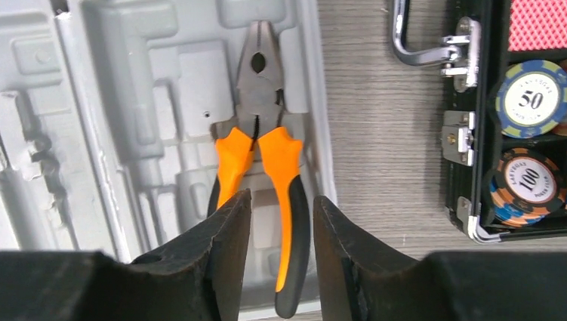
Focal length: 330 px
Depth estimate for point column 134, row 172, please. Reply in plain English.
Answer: 18.8 centimetres, roughly.
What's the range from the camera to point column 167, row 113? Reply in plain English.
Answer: Roughly 17.6 centimetres from the viewpoint.
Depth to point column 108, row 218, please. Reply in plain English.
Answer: I'd say 18.7 centimetres.
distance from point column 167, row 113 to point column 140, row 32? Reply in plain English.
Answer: My estimate is 4.7 centimetres.
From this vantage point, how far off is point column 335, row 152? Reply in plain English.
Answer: 20.3 centimetres.
